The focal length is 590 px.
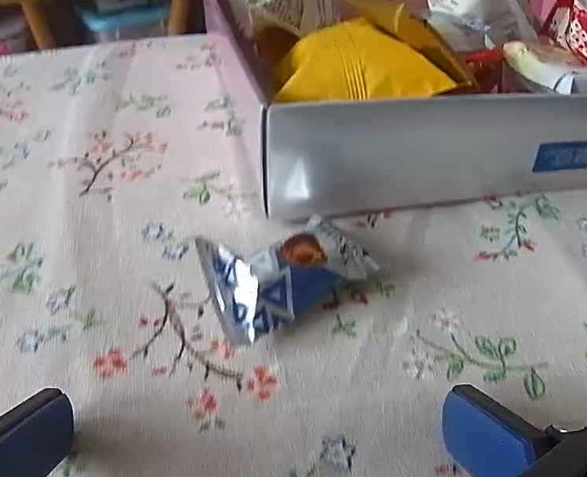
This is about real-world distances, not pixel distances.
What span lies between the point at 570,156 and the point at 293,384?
0.150m

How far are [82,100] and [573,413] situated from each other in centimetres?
27.2

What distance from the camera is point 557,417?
0.151 metres

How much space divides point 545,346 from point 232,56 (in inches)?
6.59

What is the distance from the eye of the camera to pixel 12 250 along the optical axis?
0.204 metres

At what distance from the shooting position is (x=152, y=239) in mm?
210

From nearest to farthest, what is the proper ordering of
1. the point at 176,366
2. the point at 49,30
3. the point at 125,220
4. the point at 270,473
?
1. the point at 270,473
2. the point at 176,366
3. the point at 125,220
4. the point at 49,30

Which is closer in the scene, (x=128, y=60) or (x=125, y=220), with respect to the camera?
(x=125, y=220)

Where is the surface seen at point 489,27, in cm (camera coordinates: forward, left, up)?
(27.0, -9.9, 10.6)

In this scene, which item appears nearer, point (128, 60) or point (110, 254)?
point (110, 254)

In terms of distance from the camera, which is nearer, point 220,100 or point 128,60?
point 220,100

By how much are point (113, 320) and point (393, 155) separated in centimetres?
11.1

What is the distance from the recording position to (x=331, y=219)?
8.65 inches

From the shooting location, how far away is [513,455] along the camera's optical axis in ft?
0.336

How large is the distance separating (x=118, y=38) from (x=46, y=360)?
100.1cm

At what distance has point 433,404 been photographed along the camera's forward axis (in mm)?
157

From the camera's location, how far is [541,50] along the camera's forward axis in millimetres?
246

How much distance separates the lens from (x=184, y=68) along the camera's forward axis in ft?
1.087

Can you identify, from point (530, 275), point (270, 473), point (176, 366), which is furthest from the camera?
point (530, 275)

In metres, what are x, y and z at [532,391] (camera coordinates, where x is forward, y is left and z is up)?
(0.159, -0.071, -0.045)

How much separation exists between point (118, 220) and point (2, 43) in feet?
3.268

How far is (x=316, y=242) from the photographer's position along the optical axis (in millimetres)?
179

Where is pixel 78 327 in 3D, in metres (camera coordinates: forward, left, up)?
(0.176, 0.068, -0.028)
